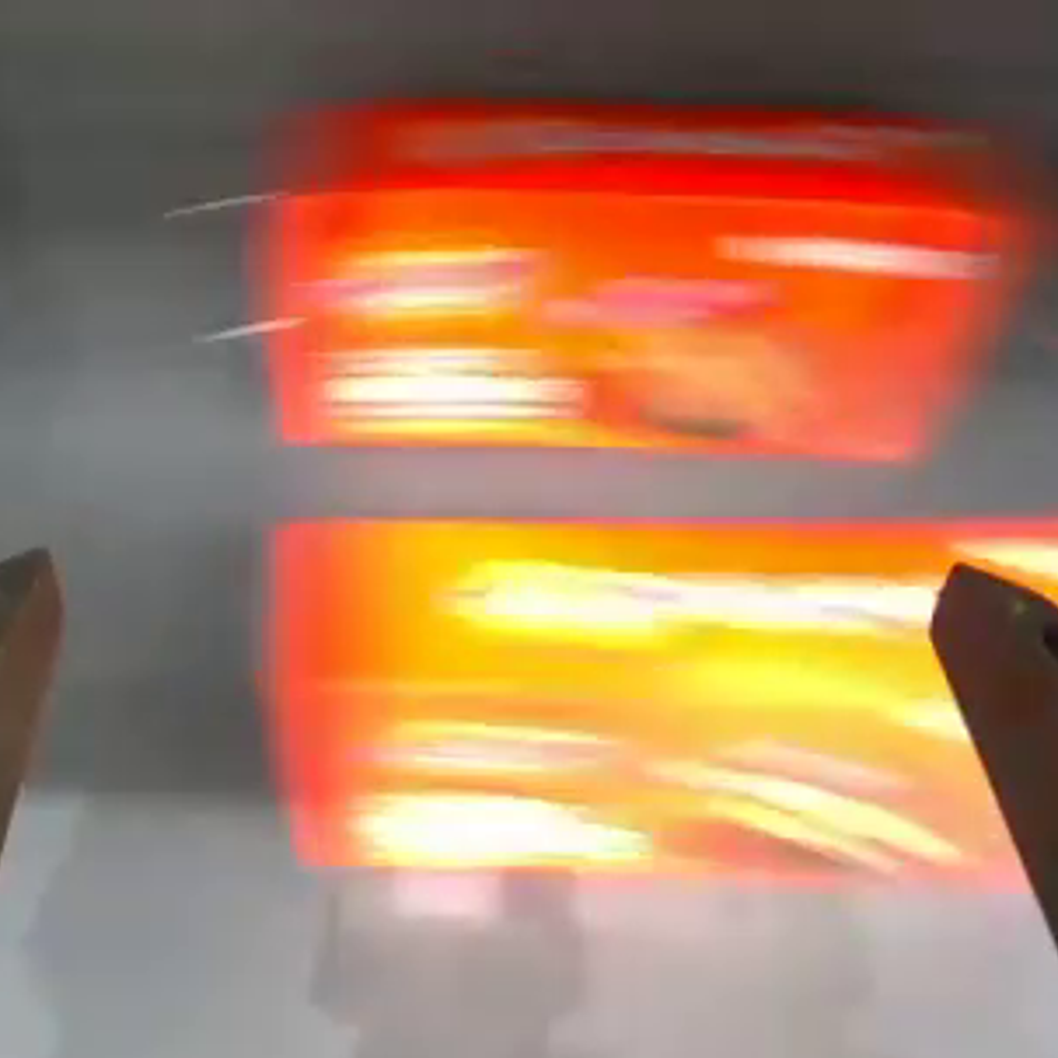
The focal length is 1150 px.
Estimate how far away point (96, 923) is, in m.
0.310
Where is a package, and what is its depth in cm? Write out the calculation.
Location: (563, 277)
Edge pixels: (263, 267), (1010, 291)
Apparent span = √((1010 − 263)² + (291 − 267)²) = 747 px
Actual span ≈ 24.5 cm
Depth = focal length × actual span ÷ apparent span = 1150 × 24.5 ÷ 747 = 37.7 cm
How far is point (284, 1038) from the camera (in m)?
0.294
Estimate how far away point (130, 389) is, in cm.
36.9
